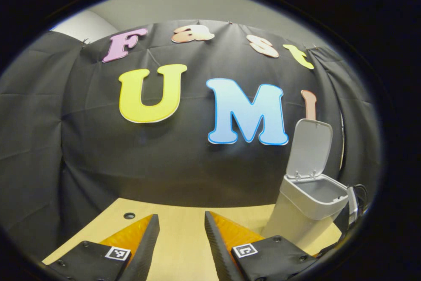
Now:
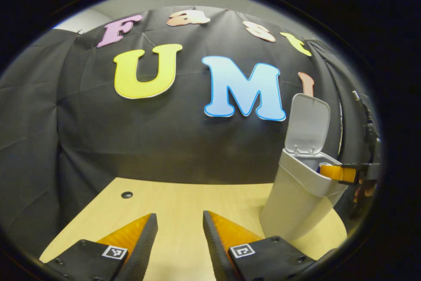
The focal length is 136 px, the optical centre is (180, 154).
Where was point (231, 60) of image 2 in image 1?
[235, 82]
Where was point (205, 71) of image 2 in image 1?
[209, 94]
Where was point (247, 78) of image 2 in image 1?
[251, 101]
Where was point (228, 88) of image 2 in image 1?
[231, 113]
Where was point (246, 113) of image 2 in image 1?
[249, 139]
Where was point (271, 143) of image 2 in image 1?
[273, 168]
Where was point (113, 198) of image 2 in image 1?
[115, 218]
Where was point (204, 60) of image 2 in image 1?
[208, 83]
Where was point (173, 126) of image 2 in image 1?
[177, 151]
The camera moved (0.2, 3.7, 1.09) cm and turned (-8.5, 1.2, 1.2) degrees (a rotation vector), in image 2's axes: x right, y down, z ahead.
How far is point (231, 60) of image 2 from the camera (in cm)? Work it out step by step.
In image 1: (235, 82)
Lens distortion: too large to triangulate
Estimated depth ≈ 43.9 cm
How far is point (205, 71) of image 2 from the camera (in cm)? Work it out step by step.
In image 1: (209, 94)
Lens distortion: too large to triangulate
Estimated depth ≈ 48.6 cm
